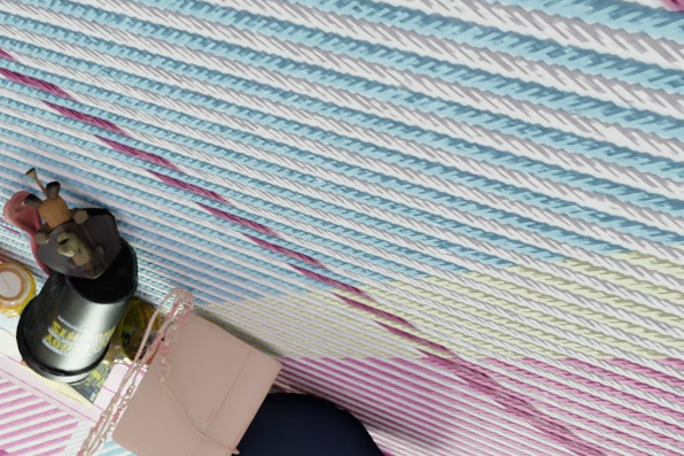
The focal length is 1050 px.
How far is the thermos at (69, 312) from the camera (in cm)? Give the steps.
Opposite edges: (125, 242), (58, 380)
Actual span across the line of sight ~ 14.8 cm
Span in the image = sqrt((125 - 58)**2 + (380 - 242)**2) = 153 px
Distance = focal length * actual span / span in the image = 1050 * 14.8 / 153 = 101.6 cm
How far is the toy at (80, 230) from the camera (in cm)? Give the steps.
Opposite edges: (26, 174), (117, 228)
Actual span across the line of sight ~ 8.7 cm
Span in the image = sqrt((117 - 26)**2 + (228 - 174)**2) = 106 px
Distance = focal length * actual span / span in the image = 1050 * 8.7 / 106 = 86.2 cm
